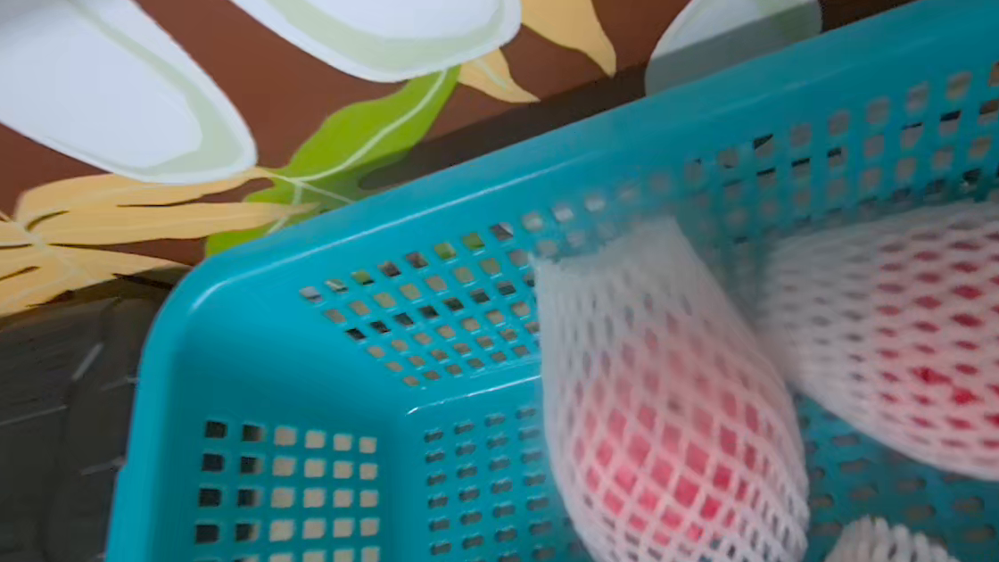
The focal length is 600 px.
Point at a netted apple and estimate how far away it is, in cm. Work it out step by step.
Pixel: (671, 455)
Edge pixels: (551, 472), (784, 382)
Size in the image = sqrt((784 - 551)^2 + (472 - 382)^2) = 250 px
Real size ≈ 7.6 cm
Depth = focal length * real size / size in the image = 600 * 7.6 / 250 = 18.2 cm
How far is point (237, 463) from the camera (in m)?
0.209
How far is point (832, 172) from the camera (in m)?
0.187
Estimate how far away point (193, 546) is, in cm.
18.9
